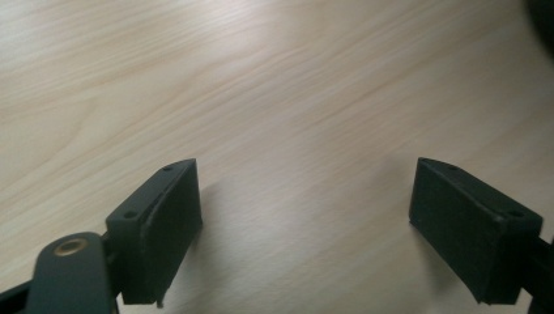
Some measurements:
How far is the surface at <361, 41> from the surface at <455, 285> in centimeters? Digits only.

12.9

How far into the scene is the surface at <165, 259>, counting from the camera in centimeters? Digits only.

7.3

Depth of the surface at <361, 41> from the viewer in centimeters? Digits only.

16.1

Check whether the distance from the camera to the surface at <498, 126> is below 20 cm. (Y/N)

Y

